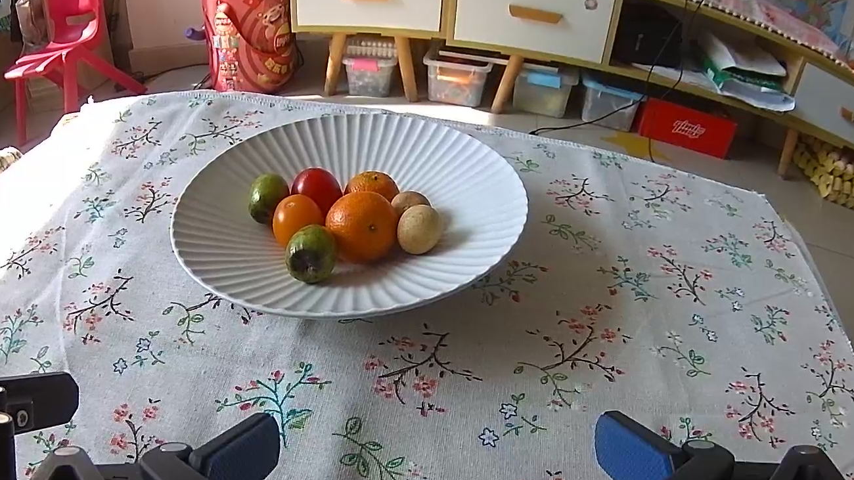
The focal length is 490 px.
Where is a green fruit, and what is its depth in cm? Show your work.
Location: (311, 255)
Opposite edges: (311, 224), (311, 283)
Span in the image = 283 − 224 = 59 px
Physical span ≈ 3.0 cm
Distance = focal length × physical span ÷ span in the image = 490 × 3.0 ÷ 59 = 24.9 cm
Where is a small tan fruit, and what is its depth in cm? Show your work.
Location: (420, 224)
Opposite edges: (420, 205), (420, 253)
Span in the image = 253 − 205 = 48 px
Physical span ≈ 2.6 cm
Distance = focal length × physical span ÷ span in the image = 490 × 2.6 ÷ 48 = 26.5 cm
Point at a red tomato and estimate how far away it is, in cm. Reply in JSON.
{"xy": [314, 183], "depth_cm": 28.2}
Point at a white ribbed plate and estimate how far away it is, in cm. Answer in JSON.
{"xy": [227, 251], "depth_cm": 25.3}
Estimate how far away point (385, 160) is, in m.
0.334
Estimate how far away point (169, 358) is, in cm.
22.9
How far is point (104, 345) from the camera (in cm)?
22.9
